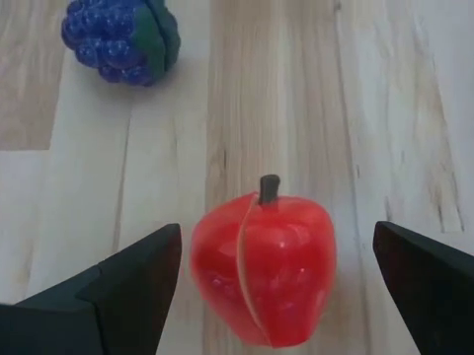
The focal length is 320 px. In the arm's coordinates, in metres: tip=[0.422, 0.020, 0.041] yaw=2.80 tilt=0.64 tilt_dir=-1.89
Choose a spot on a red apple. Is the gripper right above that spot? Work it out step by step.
Red apple: pixel (264, 252)
Going straight down, the gripper lands at: (278, 234)
Error right in the image ≈ -0.005 m
Error up in the image ≈ -0.006 m
Image right, in the arm's axes = (cos(yaw), sin(yaw)) = (cos(2.80), sin(2.80)) = (-0.942, 0.335)
Image up, in the arm's axes = (-sin(yaw), cos(yaw)) = (-0.335, -0.942)
Move = error right × image right + error up × image up = -0.005 × (-0.942, 0.335) + (-0.006) × (-0.335, -0.942) = (0.007, 0.004) m
Target = tip + move = (0.422, 0.020) + (0.007, 0.004) = (0.429, 0.024) m
Length of the move = √(0.007² + 0.004²) = 0.008 m
Lined up (within 0.02 m)? 0.008 < 0.02, so yes
